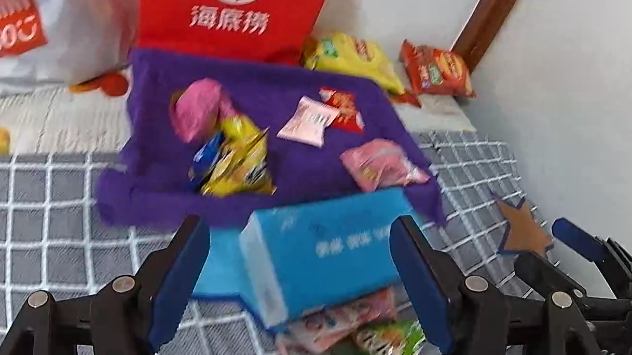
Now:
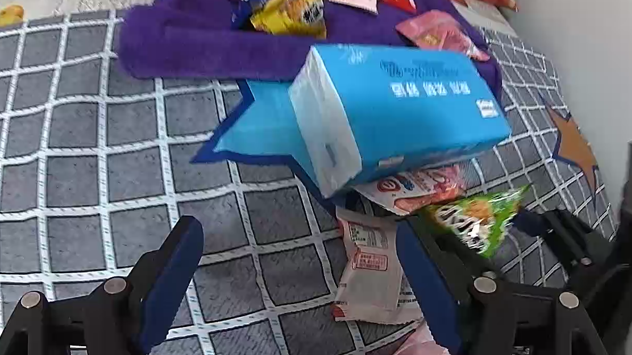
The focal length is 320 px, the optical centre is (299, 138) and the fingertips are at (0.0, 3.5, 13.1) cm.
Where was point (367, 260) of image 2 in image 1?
out of view
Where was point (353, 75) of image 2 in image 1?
[283, 241]
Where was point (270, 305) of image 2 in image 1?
out of view
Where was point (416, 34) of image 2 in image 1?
[357, 167]
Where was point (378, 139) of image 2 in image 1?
[302, 293]
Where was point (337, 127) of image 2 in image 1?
[271, 283]
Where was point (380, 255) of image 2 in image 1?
out of view
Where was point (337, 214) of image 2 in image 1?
[277, 339]
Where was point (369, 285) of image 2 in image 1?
out of view
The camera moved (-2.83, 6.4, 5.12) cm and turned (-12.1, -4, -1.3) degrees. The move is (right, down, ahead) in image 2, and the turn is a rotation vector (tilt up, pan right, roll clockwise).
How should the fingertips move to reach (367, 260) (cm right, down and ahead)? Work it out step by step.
In image 1: out of view, so can't triangulate
Depth by eye ≈ 17.0 cm
Right of the camera ≈ 3.9 cm
Down from the camera ≈ 7.0 cm
From the fingertips = (right, down, depth) − fingertips = (3.9, 7.0, 17.0) − (0.0, 3.5, 13.1) = (3.9, 3.5, 3.9) cm
Would the fingertips close on that exact spot? no
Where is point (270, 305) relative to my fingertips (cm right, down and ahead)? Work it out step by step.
In image 1: out of view, so can't triangulate
Depth by eye ≈ 15.7 cm
Right of the camera ≈ -1.6 cm
Down from the camera ≈ 9.1 cm
From the fingertips = (right, down, depth) − fingertips = (-1.6, 9.1, 15.7) − (0.0, 3.5, 13.1) = (-1.6, 5.6, 2.6) cm
Would the fingertips close on that exact spot? no
